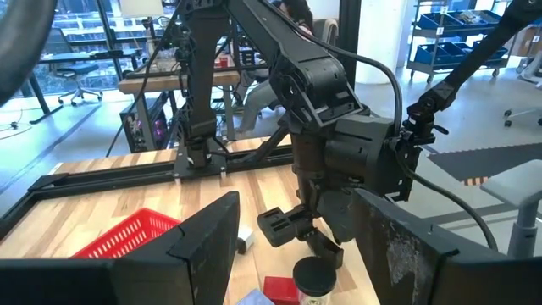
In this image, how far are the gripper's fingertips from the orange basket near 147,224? 43.6 centimetres, roughly.
